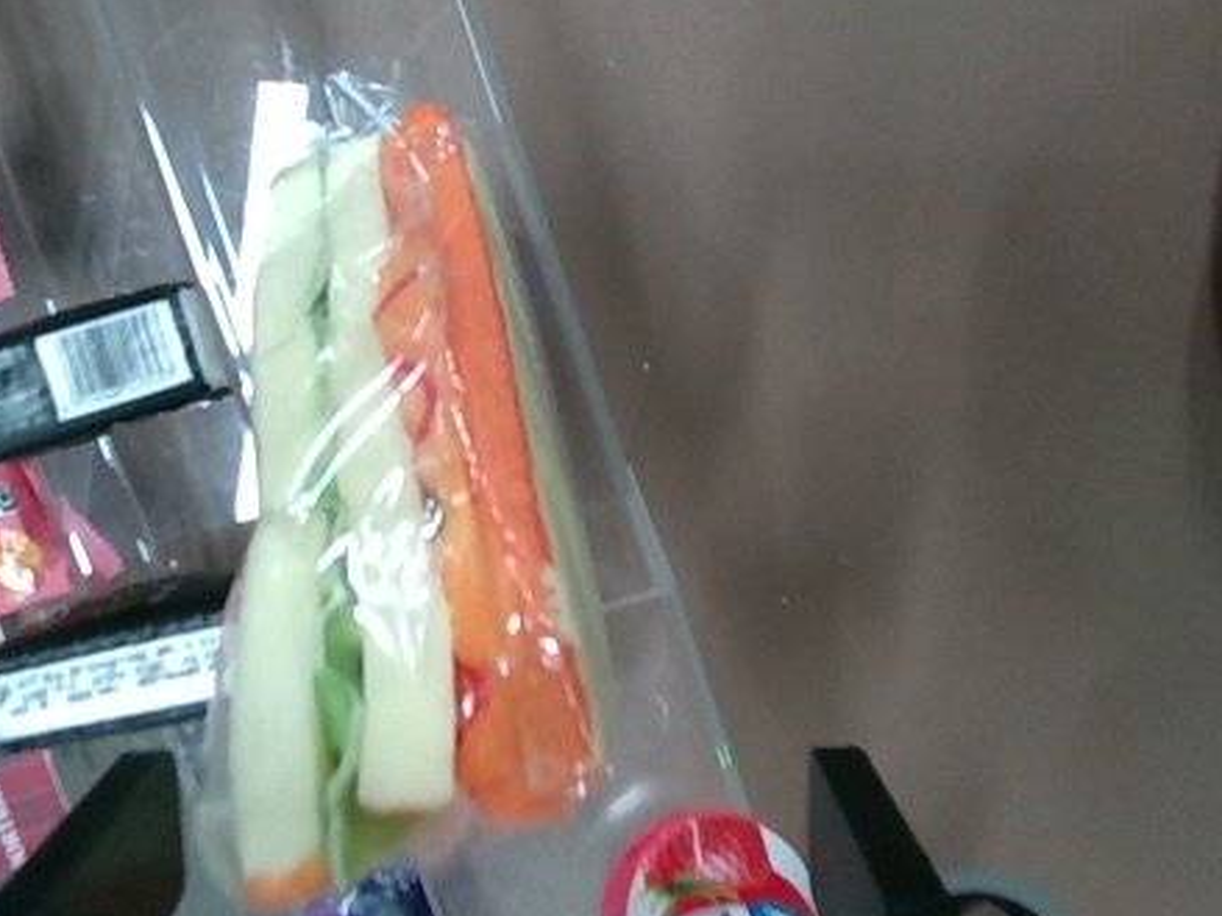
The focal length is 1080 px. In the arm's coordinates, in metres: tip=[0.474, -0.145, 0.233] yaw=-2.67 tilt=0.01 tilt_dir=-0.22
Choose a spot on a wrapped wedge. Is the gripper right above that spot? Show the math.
Wrapped wedge: at (402, 530)
Where the gripper would land: (504, 759)
Offset right in the picture ≈ -0.016 m
Offset up in the picture ≈ 0.030 m
Picture right, in the arm's axes = (cos(yaw), sin(yaw)) = (cos(-2.67), sin(-2.67)) = (-0.891, -0.454)
Picture up, in the arm's axes = (-sin(yaw), cos(yaw)) = (0.454, -0.891)
Move = offset right × picture right + offset up × picture up = -0.016 × (-0.891, -0.454) + 0.030 × (0.454, -0.891) = (0.028, -0.019) m
Goal = tip + move = (0.474, -0.145) + (0.028, -0.019) = (0.502, -0.164) m
Distance to move = √(0.028² + (-0.019)²) = 0.034 m
Lined up (within 0.02 m)? 0.034 ≥ 0.02, so no
